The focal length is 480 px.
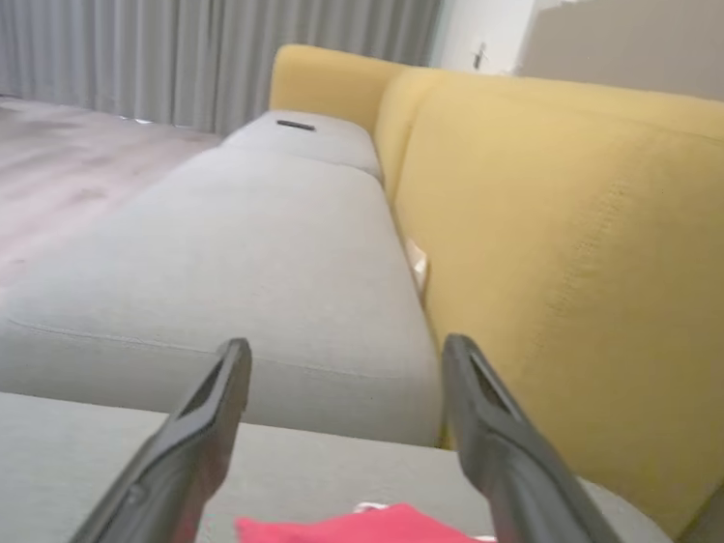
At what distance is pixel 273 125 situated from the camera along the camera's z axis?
6.169 feet

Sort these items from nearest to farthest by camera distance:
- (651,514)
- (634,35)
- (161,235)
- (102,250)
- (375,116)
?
(651,514) → (102,250) → (161,235) → (634,35) → (375,116)

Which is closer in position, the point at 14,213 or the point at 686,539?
the point at 686,539

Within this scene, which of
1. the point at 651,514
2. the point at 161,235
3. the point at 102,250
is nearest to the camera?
the point at 651,514

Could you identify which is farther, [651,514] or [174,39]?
[174,39]

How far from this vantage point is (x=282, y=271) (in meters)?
0.680

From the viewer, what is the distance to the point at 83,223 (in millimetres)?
1596

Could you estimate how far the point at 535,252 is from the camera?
0.489 metres

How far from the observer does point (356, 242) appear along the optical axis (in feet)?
2.836

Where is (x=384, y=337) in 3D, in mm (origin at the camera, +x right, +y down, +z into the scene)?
(28, 85, 607)

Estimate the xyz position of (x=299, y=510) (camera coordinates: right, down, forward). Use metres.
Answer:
(-0.042, 0.160, 0.305)

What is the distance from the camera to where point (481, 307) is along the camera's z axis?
1.894 ft

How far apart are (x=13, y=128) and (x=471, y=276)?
9.766ft

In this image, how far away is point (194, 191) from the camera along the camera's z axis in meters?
0.923

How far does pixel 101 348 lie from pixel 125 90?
11.554 feet

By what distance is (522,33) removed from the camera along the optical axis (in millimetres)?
1602

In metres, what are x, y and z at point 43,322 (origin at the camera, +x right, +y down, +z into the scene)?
(-0.356, 0.056, 0.508)

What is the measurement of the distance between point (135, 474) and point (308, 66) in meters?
2.794

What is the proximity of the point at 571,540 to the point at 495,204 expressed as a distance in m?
0.579

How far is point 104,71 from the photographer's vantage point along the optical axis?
3373 mm

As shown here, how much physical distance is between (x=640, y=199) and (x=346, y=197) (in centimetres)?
77.1

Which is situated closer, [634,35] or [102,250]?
[102,250]

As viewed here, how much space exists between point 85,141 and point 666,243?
115.58 inches
